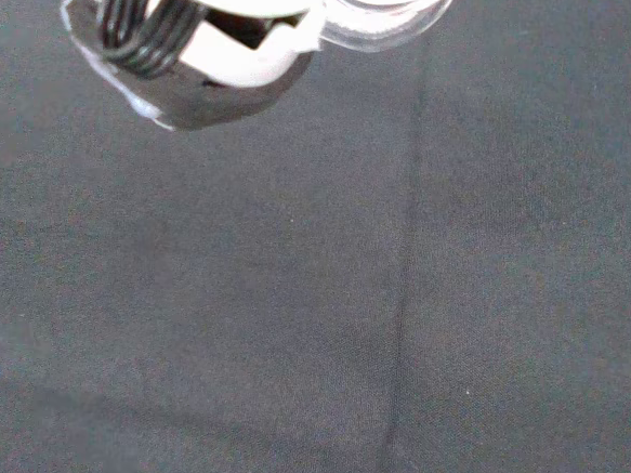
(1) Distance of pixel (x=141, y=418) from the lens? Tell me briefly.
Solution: Roughly 0.222 m.
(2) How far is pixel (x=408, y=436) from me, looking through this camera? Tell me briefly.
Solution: 0.224 m or so.
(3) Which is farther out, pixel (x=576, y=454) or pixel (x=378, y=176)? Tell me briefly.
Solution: Probably pixel (x=378, y=176).
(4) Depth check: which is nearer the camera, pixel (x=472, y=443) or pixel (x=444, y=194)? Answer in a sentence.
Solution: Pretty sure it's pixel (x=472, y=443).
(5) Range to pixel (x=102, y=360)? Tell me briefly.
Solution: Approximately 0.231 m.
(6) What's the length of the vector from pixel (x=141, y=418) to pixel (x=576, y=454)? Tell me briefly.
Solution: roughly 0.147 m
